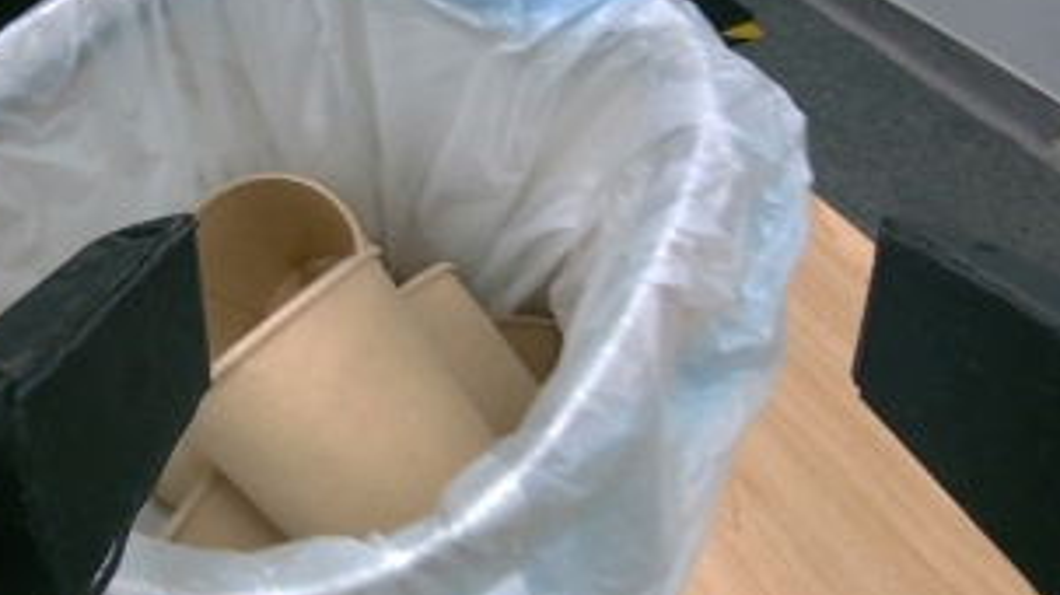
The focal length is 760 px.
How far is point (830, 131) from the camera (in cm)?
138.2
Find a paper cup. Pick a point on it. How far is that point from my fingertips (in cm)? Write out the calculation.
Where the fingertips would meet: at (523, 243), depth ~ 11.2 cm
Paper cup: at (337, 425), depth ~ 18.3 cm
Forward = object depth - fingertip depth = 18.3 - 11.2 = 7.1 cm
Right of the fingertips ~ -3.9 cm
Down from the fingertips ~ 4.8 cm
Straight-line distance = sqrt(forward**2 + right**2 + down**2) = sqrt(7.1**2 + (-3.9)**2 + 4.8**2) = 9.4 cm
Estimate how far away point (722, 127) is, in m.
0.178
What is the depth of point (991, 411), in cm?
7.3
